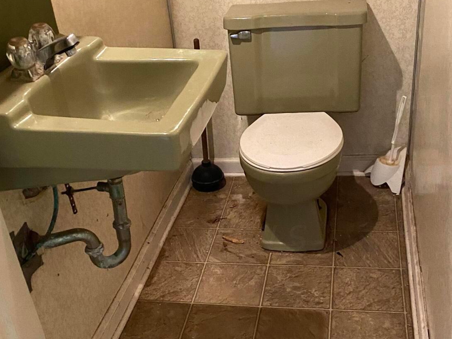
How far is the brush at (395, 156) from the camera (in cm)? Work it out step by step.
Edge pixels: (406, 96), (390, 189)
Actual span across the line of sight ≈ 38.6 cm
Apparent span = √((406 - 390)² + (189 - 96)²) = 94 px
Focal length ≈ 620 px
Depth = focal length · actual span / apparent span = 620 · 38.6 / 94 = 254.6 cm
